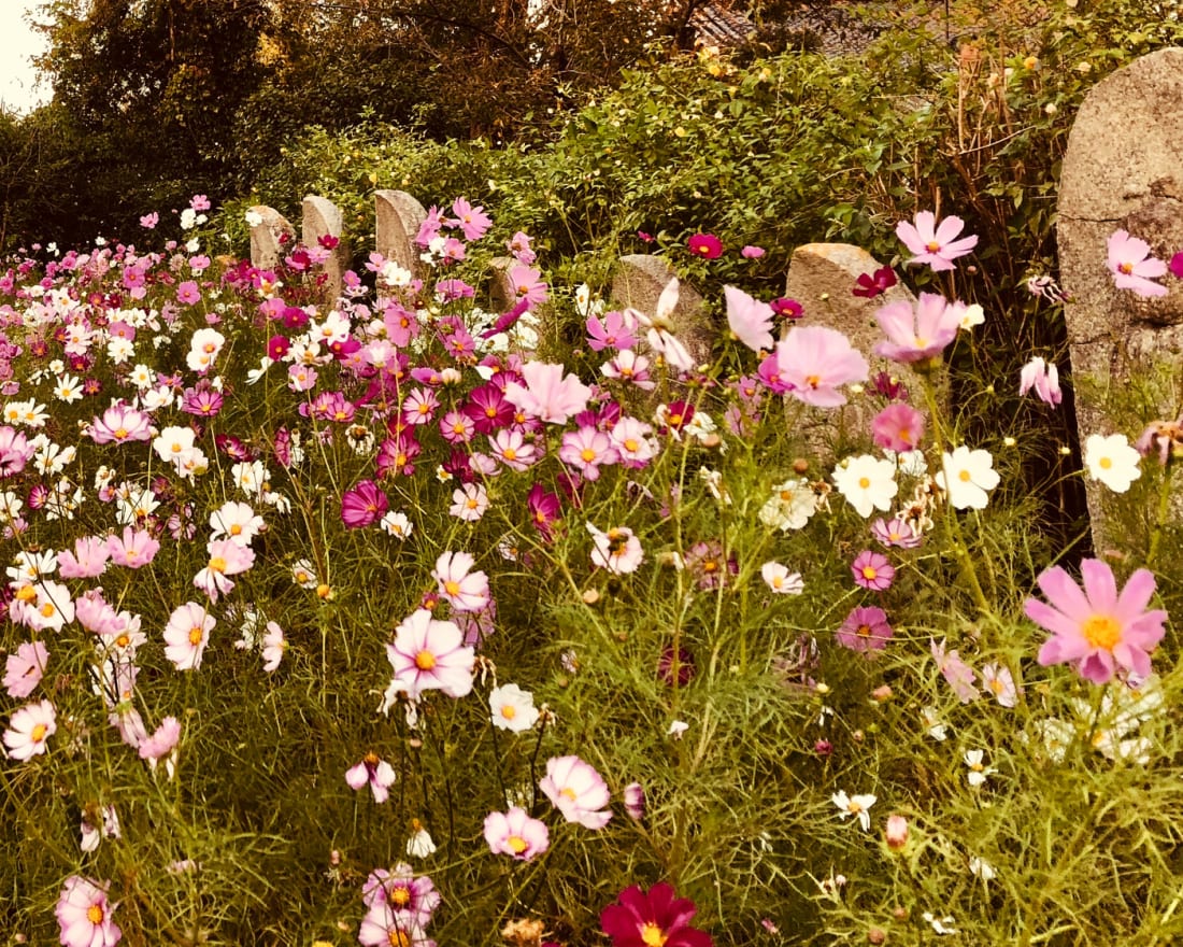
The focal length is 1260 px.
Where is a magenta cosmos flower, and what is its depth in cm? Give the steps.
Location: (1098, 620)
Edge pixels: (1027, 599), (1159, 640)
Size in pixels = sqrt((1159 - 1027)^2 + (640 - 599)^2) = 138 px
True size: about 7.5 cm
Depth = focal length * true size / size in pixels = 1260 * 7.5 / 138 = 68.5 cm
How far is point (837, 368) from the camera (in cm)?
83.5
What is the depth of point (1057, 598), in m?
0.69
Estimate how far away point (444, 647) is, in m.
0.81
